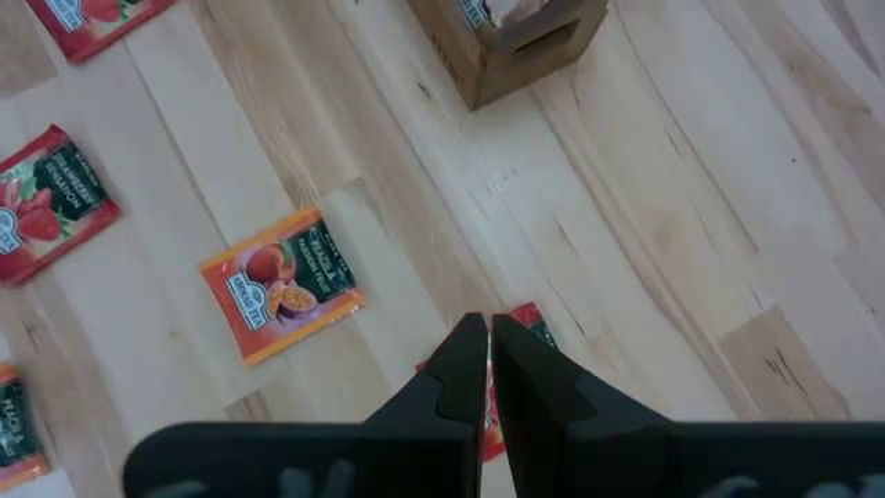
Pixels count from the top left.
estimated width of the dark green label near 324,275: 28 mm
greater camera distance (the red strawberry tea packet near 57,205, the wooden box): The red strawberry tea packet
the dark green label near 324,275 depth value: 255 mm
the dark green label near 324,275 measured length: 42 mm
